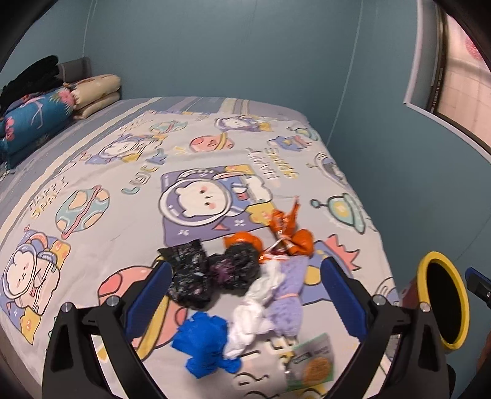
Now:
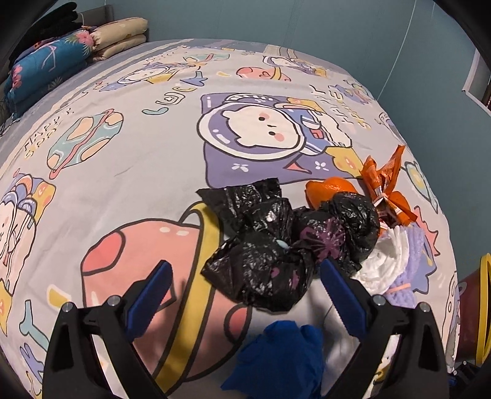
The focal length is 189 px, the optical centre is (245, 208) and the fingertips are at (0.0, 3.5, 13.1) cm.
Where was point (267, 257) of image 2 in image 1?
[189, 281]
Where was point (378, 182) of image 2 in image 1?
[279, 227]
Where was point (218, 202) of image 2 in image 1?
[169, 255]
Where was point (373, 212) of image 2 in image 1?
[255, 252]
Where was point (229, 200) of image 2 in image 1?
[175, 253]
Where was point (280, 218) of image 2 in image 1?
[198, 261]
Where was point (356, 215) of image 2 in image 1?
[240, 256]
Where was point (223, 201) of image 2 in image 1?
[172, 254]
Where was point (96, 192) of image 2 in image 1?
[99, 250]
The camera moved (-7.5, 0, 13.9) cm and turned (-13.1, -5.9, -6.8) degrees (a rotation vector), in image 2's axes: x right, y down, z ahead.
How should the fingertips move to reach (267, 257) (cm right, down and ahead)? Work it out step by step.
In image 1: (189, 281)
Lens distortion: too large to triangulate
Estimated depth ~ 12.0 cm
Right of the camera = (x - centre x) * depth / focal length = (267 - 245) * 12.0 / 189 = 1.4 cm
Down from the camera = (y - centre y) * depth / focal length = (257 - 208) * 12.0 / 189 = 3.1 cm
Offset = (right, down, depth) - fingertips = (1.4, 3.1, 12.0) - (0.0, 3.5, 13.1) = (1.4, -0.4, -1.1) cm
Between the fingers? yes
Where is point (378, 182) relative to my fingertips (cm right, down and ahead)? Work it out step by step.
In image 1: (279, 227)
Lens distortion: too large to triangulate
Estimated depth ~ 19.9 cm
Right of the camera ~ 17.2 cm
Down from the camera ~ -3.4 cm
Offset = (right, down, depth) - fingertips = (17.2, -3.4, 19.9) - (0.0, 3.5, 13.1) = (17.2, -6.9, 6.8) cm
Between the fingers? no
